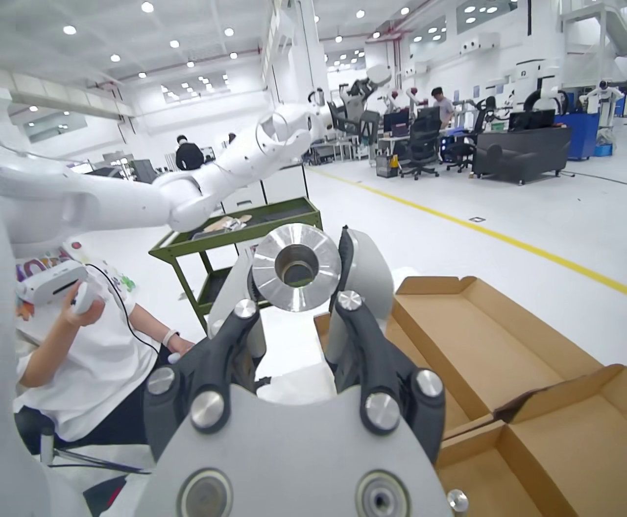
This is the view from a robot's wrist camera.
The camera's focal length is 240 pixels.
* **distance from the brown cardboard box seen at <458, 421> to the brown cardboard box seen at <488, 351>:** 145mm
